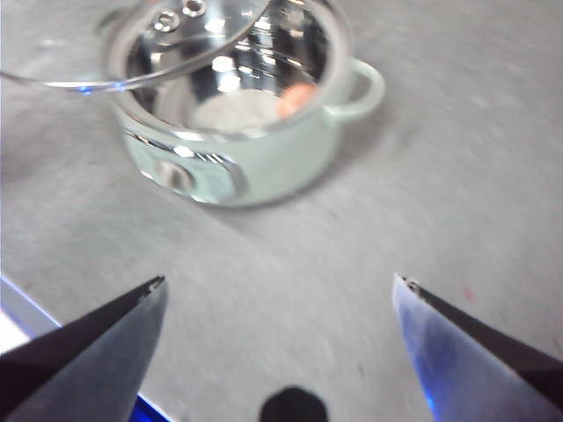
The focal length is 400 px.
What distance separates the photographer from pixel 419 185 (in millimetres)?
453

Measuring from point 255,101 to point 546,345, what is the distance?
39.7 cm

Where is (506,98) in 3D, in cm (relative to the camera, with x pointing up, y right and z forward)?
(14.2, 27.9, 51.0)

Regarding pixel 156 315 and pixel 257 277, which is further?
pixel 257 277

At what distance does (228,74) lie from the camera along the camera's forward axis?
46.6cm

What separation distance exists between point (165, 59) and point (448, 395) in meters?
0.414

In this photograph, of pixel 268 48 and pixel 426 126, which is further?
pixel 426 126

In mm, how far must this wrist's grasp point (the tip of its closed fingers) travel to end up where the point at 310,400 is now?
268

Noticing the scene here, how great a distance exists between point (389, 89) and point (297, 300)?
0.308 meters

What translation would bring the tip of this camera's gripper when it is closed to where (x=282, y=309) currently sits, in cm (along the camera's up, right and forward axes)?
(-6.9, -0.7, 26.8)

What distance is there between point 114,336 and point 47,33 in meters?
0.665

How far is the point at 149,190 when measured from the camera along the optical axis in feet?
1.510

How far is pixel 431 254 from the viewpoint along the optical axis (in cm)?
41.4

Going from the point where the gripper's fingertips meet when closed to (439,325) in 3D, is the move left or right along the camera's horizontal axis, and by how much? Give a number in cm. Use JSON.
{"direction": "right", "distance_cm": 3.8}

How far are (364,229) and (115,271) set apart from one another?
266 mm

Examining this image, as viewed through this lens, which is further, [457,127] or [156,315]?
[457,127]

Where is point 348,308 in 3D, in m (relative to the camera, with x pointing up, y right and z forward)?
(-0.097, 0.059, 0.390)

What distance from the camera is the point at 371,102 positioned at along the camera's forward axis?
0.362 m

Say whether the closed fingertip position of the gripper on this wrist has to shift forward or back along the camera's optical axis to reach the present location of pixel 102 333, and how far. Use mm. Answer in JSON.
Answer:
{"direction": "back", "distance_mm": 35}

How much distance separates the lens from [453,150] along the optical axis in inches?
18.70

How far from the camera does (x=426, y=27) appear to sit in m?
0.580

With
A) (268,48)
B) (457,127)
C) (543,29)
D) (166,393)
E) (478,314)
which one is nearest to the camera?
(166,393)

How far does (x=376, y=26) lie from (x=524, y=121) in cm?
24.6

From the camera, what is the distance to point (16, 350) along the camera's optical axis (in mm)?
79

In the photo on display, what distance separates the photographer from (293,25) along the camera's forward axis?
431 millimetres

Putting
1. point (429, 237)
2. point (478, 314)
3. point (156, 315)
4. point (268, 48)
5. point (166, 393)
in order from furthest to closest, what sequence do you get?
point (268, 48)
point (429, 237)
point (478, 314)
point (166, 393)
point (156, 315)

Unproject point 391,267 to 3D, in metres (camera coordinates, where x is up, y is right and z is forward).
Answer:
(-0.060, 0.106, 0.408)
